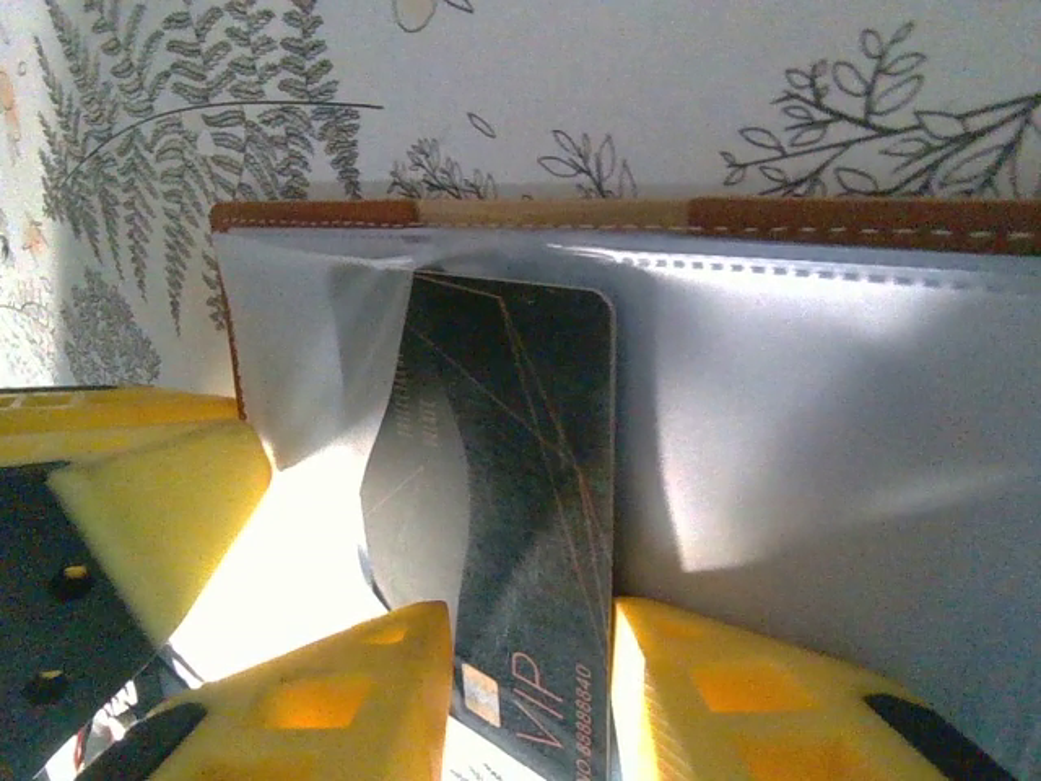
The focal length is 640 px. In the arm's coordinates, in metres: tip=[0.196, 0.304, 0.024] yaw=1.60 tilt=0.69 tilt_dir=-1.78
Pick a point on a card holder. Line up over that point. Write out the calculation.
Card holder: at (846, 218)
Where the gripper would land: (552, 616)
Gap right in the image ≈ 0.033 m
Gap up in the image ≈ 0.058 m
Image right, in the arm's axes = (cos(yaw), sin(yaw)) = (cos(1.60), sin(1.60)) = (-0.029, 1.000)
Image up, in the arm's axes = (-sin(yaw), cos(yaw)) = (-1.000, -0.029)
Move = gap right × image right + gap up × image up = 0.033 × (-0.029, 1.000) + 0.058 × (-1.000, -0.029) = (-0.059, 0.031) m
Target = tip + move = (0.196, 0.304) + (-0.059, 0.031) = (0.137, 0.335) m
Length of the move = √((-0.059)² + 0.031²) = 0.067 m
Already lined up (within 0.02 m)? 0.067 ≥ 0.02, so no
